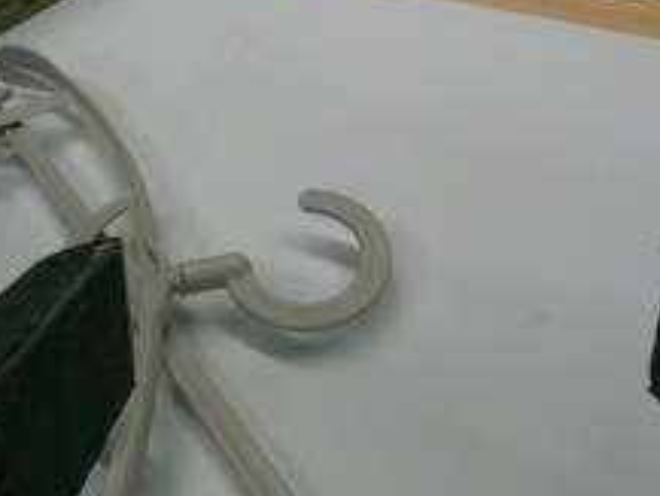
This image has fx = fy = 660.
hook in frame: Yes.
distance camera to the spot at pixel (354, 217) (inches): 10.7
proximity winner the spot at pixel (451, 442) vs the spot at pixel (168, 229): spot at pixel (451, 442)
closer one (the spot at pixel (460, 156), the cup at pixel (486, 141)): Not in the image.
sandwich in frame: No.
